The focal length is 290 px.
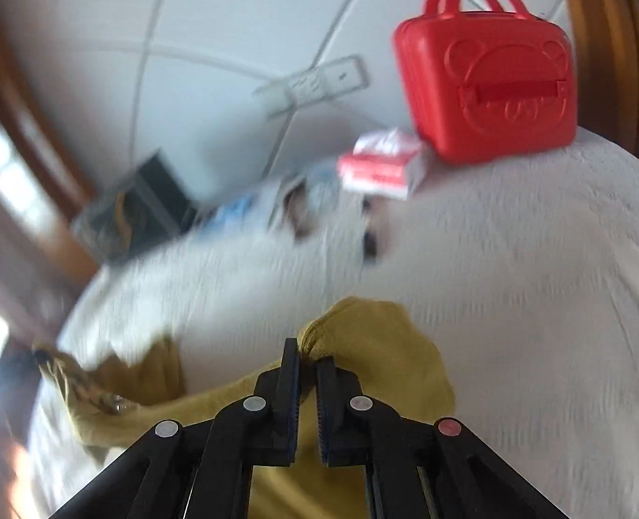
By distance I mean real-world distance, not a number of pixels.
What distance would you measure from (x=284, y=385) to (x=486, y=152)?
417 millimetres

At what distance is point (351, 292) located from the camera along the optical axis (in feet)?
1.021

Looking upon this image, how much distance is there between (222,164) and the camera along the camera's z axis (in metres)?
0.708

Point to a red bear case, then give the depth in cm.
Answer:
[485,71], 26.1 cm

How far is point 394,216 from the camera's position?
36.8cm

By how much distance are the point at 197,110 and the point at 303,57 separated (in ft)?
0.947

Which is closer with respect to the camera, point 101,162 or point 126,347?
point 126,347

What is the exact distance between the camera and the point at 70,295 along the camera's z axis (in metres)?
1.027

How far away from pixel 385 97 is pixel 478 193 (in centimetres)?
36.9

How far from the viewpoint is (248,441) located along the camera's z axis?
6.3cm

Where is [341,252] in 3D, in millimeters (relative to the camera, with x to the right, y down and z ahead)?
(27, -9, 359)

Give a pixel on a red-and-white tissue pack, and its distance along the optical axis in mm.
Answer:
(381, 164), 374 mm

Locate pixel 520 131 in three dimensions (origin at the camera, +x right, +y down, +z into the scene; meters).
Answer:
(0.294, -0.190, 0.312)

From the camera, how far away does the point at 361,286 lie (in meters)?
0.311

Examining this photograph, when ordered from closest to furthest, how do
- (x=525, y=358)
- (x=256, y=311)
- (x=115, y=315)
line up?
(x=525, y=358) < (x=256, y=311) < (x=115, y=315)

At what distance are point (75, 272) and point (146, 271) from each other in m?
0.591

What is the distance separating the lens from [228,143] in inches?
26.19

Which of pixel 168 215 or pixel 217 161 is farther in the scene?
pixel 217 161

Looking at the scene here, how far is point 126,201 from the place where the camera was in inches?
18.15
